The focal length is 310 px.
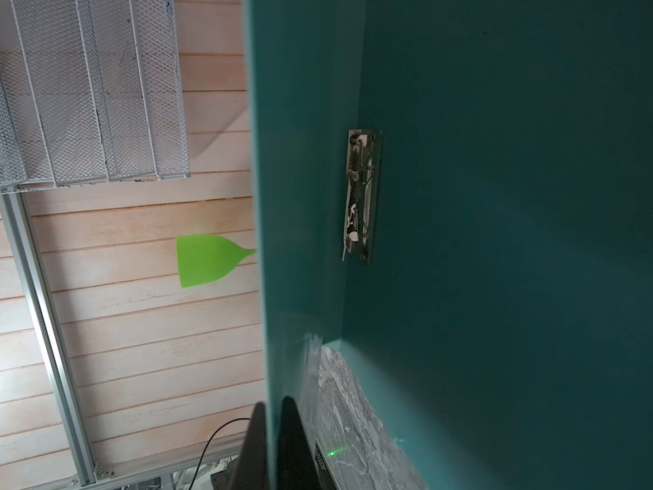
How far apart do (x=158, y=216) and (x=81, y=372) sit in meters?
0.352

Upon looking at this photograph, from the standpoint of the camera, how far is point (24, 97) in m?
0.383

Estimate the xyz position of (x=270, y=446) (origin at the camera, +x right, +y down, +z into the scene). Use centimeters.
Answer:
(-1.4, 4.4, 7.0)

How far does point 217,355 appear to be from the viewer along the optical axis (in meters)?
0.671

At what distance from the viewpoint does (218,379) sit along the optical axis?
2.261 ft

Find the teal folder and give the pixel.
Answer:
(512,260)

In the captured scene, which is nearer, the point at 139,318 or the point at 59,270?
the point at 59,270

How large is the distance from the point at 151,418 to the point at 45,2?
0.739 meters

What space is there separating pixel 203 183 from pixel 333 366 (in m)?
0.402

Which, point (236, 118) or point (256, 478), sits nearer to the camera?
point (256, 478)

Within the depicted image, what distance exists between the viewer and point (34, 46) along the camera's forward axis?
0.310 meters

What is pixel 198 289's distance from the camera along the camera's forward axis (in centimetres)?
61.1

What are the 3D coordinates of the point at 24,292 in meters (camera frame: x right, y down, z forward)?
(-0.524, 0.079, 0.439)

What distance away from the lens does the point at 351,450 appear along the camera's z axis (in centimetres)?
33.4

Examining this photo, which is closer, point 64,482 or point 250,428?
point 250,428

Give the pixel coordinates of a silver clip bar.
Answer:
[361,196]

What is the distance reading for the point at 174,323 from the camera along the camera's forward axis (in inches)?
23.93

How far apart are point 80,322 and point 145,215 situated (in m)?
0.244

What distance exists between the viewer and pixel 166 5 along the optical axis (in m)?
0.378
